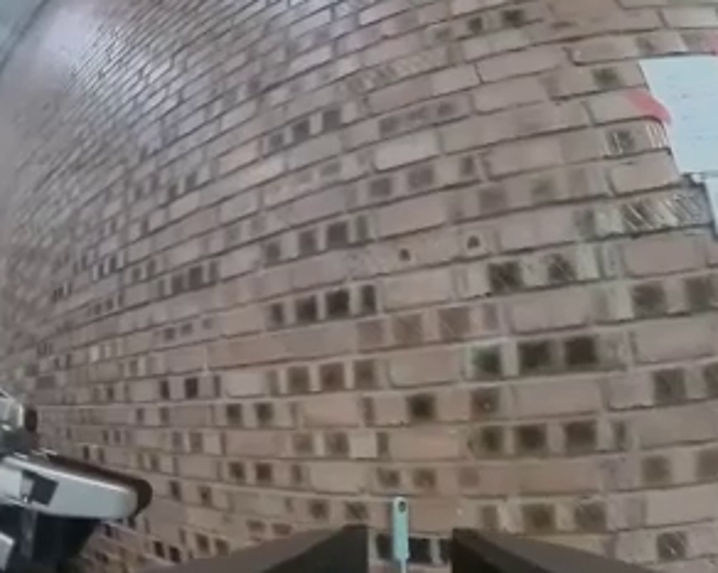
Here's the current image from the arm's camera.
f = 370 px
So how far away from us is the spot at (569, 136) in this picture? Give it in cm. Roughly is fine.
52 cm
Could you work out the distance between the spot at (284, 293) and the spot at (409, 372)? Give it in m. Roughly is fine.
0.29 m
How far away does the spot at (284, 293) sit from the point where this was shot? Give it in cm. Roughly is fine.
71 cm
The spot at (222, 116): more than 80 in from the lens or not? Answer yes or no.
no
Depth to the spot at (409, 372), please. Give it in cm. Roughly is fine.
57 cm
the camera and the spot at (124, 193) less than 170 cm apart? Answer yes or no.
yes
